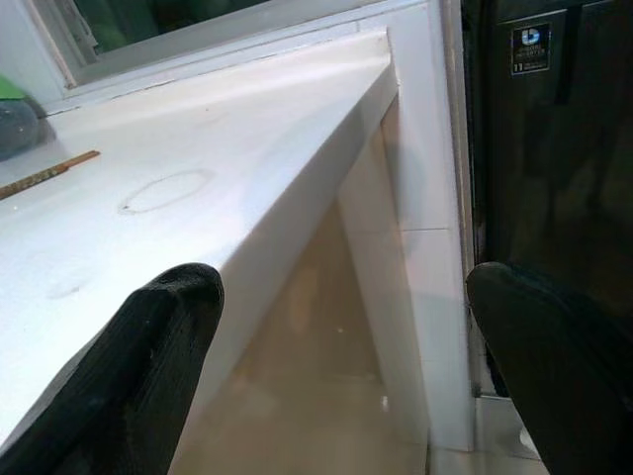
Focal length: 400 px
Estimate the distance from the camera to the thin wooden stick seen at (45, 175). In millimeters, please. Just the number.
443
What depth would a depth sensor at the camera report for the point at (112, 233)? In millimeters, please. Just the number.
235
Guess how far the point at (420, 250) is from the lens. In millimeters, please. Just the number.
589
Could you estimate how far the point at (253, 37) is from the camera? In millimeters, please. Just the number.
526
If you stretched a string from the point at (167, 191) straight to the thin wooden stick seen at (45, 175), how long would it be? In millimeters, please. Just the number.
267
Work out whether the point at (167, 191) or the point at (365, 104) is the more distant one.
point at (365, 104)
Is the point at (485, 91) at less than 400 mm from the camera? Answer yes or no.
No
